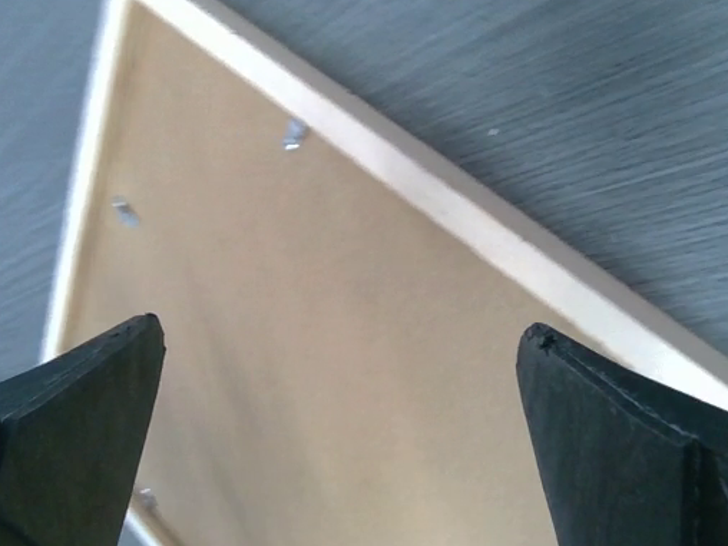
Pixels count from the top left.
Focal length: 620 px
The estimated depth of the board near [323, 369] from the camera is 31 centimetres.
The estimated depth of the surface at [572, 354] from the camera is 12 centimetres.
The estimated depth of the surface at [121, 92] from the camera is 33 centimetres.
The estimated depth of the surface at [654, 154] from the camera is 20 centimetres.
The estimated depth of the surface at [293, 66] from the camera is 26 centimetres.
